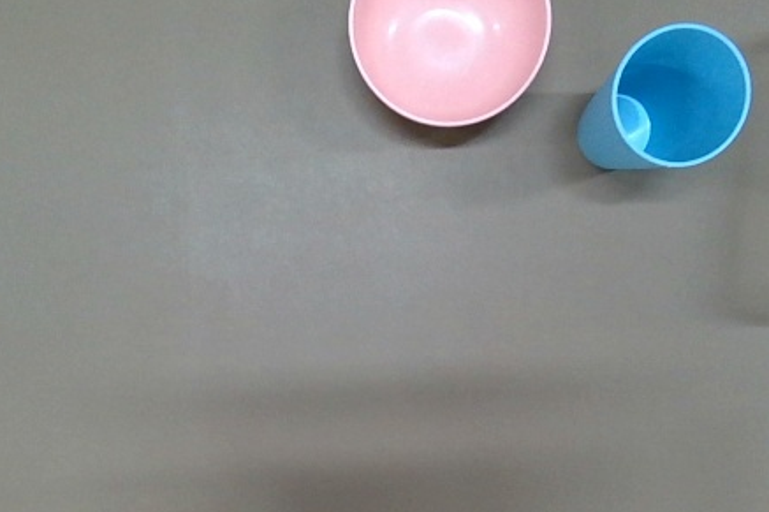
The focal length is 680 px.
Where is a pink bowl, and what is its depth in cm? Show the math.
Location: (451, 7)
Endpoints: (349, 29), (549, 29)
Size in the image = 549 - 349 = 200 px
Real size ≈ 13.5 cm
Depth = focal length * real size / size in the image = 680 * 13.5 / 200 = 45.9 cm
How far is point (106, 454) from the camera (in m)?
0.549
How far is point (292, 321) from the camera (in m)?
0.533
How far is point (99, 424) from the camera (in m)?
0.546
